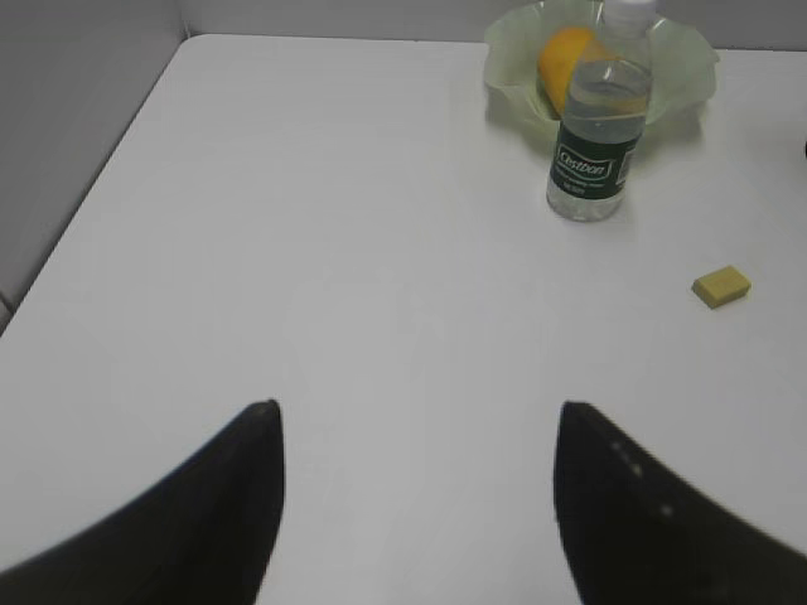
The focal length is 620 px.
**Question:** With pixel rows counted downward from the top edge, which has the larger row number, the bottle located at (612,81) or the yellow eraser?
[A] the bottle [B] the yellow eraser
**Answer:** [B]

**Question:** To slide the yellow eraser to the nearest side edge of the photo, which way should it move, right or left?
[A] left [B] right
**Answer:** [B]

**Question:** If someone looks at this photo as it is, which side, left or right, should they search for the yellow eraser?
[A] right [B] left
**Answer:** [A]

